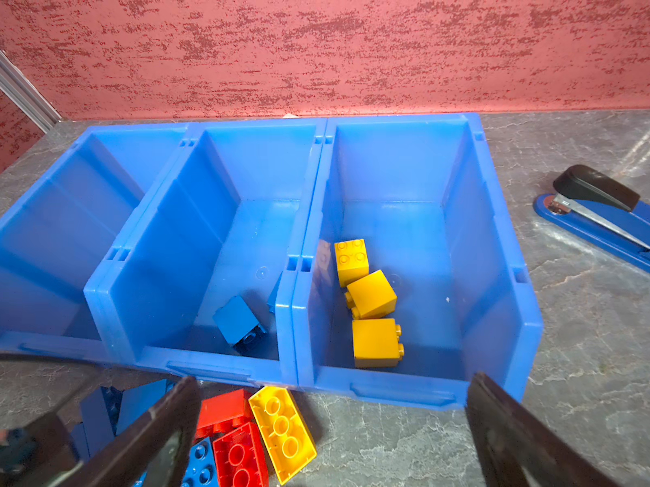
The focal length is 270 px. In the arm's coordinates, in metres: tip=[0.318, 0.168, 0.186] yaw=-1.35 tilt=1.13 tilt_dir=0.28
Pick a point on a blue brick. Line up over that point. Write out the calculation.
Blue brick: pixel (239, 321)
Spot straight below the gripper: (359, 438)
Error right in the image ≈ -0.107 m
Error up in the image ≈ 0.085 m
Image right, in the arm's axes = (cos(yaw), sin(yaw)) = (cos(-1.35), sin(-1.35)) = (0.219, -0.976)
Image up, in the arm's axes = (-sin(yaw), cos(yaw)) = (0.976, 0.219)
Move = error right × image right + error up × image up = -0.107 × (0.219, -0.976) + 0.085 × (0.976, 0.219) = (0.060, 0.123) m
Target = tip + move = (0.318, 0.168) + (0.060, 0.123) = (0.378, 0.291) m
Distance to move = √(0.060² + 0.123²) = 0.137 m
Already lined up (within 0.02 m)? 0.137 ≥ 0.02, so no
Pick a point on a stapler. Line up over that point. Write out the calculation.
Stapler: pixel (628, 227)
Spot straight below the gripper: (359, 438)
Error right in the image ≈ 0.280 m
Error up in the image ≈ 0.160 m
Image right, in the arm's axes = (cos(yaw), sin(yaw)) = (cos(-1.35), sin(-1.35)) = (0.219, -0.976)
Image up, in the arm's axes = (-sin(yaw), cos(yaw)) = (0.976, 0.219)
Move = error right × image right + error up × image up = 0.280 × (0.219, -0.976) + 0.160 × (0.976, 0.219) = (0.217, -0.238) m
Target = tip + move = (0.318, 0.168) + (0.217, -0.238) = (0.535, -0.070) m
Distance to move = √(0.217² + (-0.238)²) = 0.322 m
Already lined up (within 0.02 m)? 0.322 ≥ 0.02, so no
